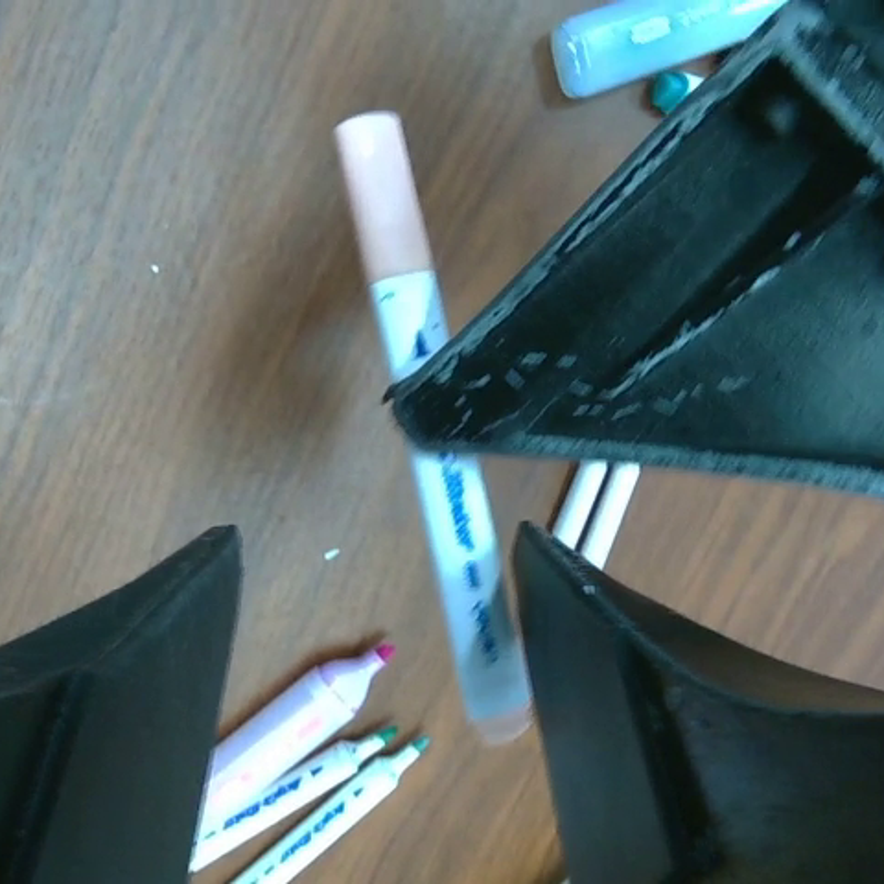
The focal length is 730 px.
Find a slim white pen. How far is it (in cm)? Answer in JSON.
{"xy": [363, 792], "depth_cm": 27.7}
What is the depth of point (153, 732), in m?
0.090
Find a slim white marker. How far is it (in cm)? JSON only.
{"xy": [376, 170], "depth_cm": 13.0}
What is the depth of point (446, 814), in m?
0.299
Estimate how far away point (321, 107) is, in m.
0.219
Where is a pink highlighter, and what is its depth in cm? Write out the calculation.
Location: (319, 704)
Edge pixels: (269, 704), (309, 753)
Apparent size = sqrt((309 - 269)^2 + (753 - 704)^2) = 63 px
Physical size ≈ 2.3 cm
Depth = focal length * physical size / apparent size = 730 * 2.3 / 63 = 26.7 cm
